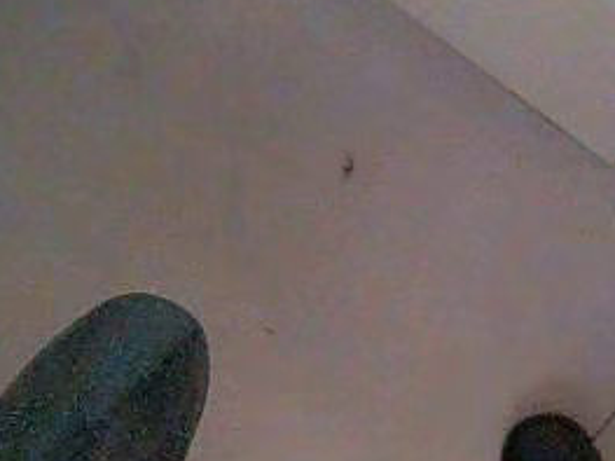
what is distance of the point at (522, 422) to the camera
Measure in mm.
I'd estimate 614 millimeters.

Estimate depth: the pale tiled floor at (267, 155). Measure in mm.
Looks like 664 millimeters.

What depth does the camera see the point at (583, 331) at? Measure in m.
It's about 0.613 meters away.

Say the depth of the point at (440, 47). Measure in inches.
The camera is 25.5 inches from the point at (440, 47).

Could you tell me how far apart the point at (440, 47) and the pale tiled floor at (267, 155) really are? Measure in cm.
13.7 centimeters

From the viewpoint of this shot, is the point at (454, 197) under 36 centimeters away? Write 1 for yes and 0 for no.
0

